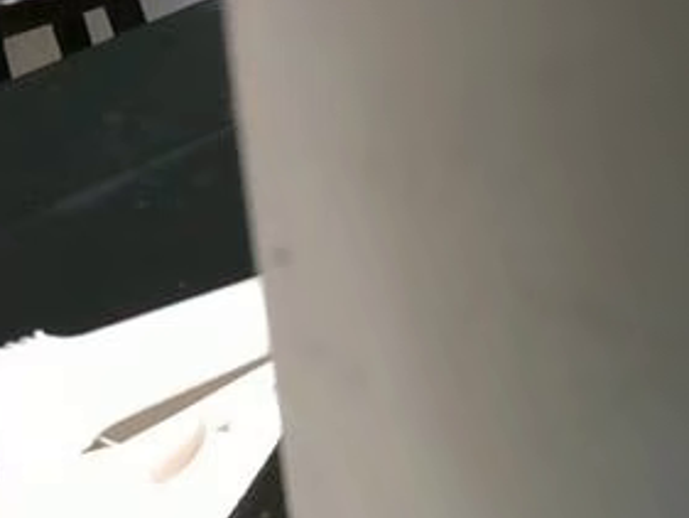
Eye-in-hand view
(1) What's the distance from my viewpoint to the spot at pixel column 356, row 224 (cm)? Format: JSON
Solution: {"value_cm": 5.5}
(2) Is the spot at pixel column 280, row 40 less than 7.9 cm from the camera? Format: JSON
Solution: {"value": true}
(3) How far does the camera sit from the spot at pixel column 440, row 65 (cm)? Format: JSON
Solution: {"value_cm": 4.9}
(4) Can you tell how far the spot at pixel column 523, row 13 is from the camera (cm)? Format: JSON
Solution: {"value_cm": 4.6}
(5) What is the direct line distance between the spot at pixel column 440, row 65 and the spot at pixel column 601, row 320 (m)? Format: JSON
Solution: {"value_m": 0.015}
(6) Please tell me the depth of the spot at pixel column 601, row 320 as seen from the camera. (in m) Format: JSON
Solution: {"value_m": 0.050}
